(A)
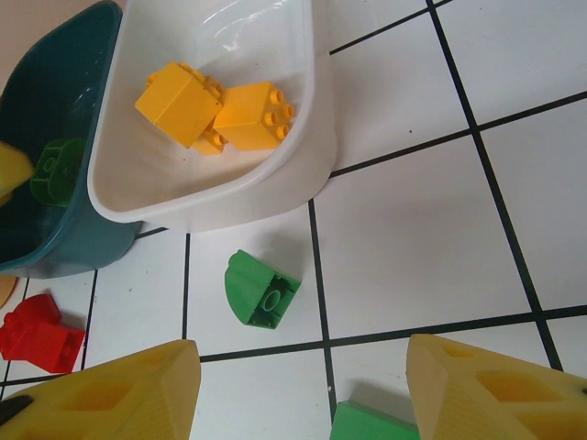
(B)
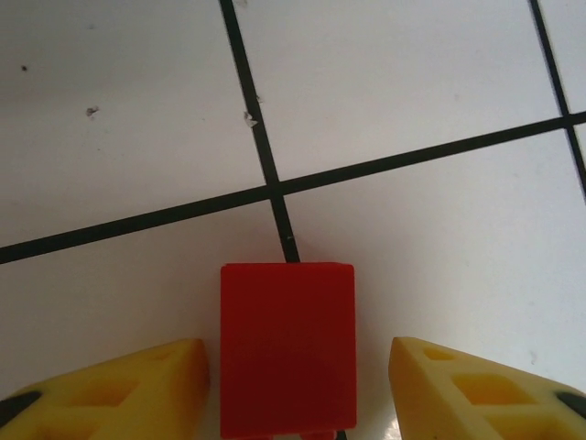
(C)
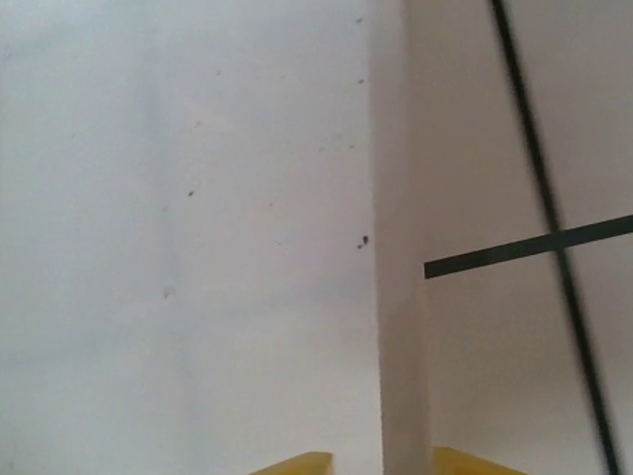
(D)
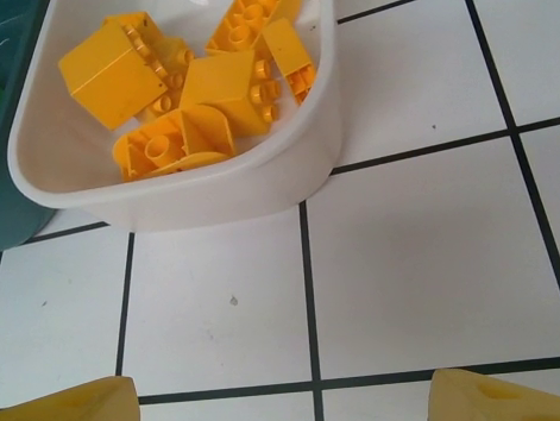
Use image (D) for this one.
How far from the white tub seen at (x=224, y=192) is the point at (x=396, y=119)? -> Roughly 9.7 cm.
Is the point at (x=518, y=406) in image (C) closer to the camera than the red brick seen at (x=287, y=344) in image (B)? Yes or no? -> No.
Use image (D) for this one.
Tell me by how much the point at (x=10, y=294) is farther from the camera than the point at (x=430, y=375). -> Roughly 9.3 cm.
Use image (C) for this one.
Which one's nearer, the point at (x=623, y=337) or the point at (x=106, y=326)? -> The point at (x=623, y=337).
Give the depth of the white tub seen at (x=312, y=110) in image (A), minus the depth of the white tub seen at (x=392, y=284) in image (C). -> 3.3 cm.
